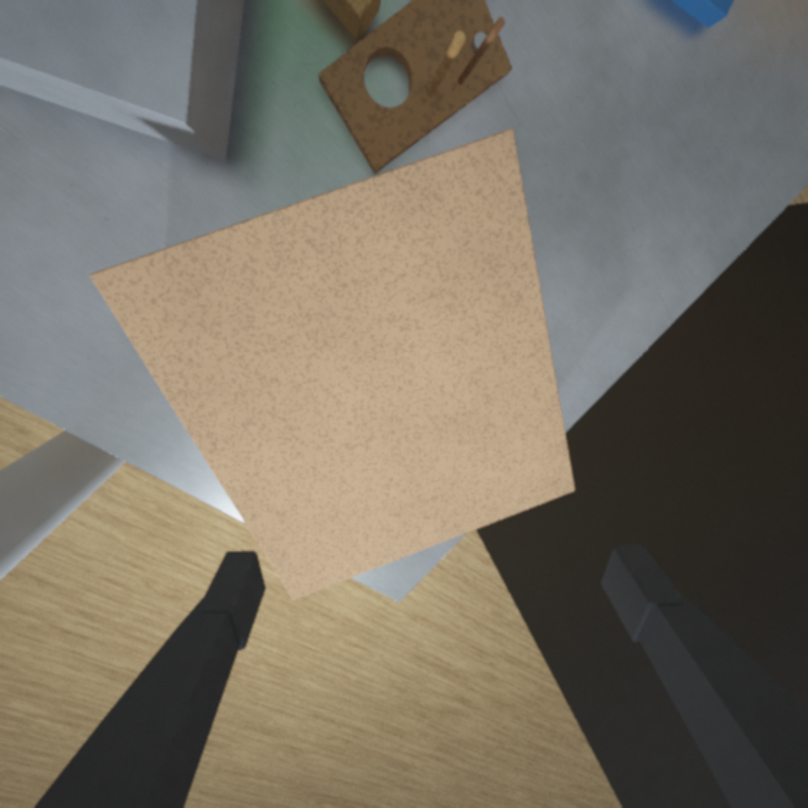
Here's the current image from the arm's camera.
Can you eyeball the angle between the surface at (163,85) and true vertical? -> 90 degrees
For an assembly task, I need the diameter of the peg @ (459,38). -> 0.6 centimetres
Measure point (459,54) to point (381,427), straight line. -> 24.7 centimetres
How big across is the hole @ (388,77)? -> 3.1 centimetres
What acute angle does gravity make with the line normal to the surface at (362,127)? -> 1 degree
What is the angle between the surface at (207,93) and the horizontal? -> 90 degrees
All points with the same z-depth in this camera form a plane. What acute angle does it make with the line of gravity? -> 67 degrees
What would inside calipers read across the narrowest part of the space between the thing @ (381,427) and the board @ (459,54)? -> 1.4 centimetres
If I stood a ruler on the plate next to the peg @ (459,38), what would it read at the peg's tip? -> 6.4 centimetres
